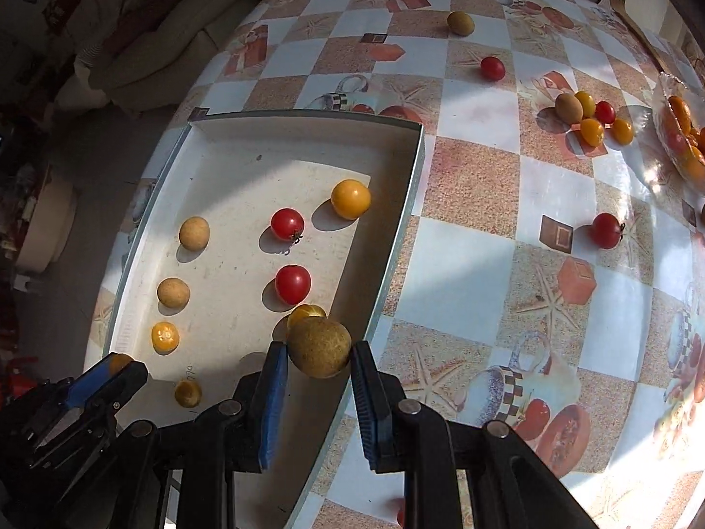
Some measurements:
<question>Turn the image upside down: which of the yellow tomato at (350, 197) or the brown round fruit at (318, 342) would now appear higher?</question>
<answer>The brown round fruit.</answer>
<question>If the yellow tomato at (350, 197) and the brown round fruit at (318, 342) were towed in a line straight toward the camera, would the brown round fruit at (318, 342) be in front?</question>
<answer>Yes.</answer>
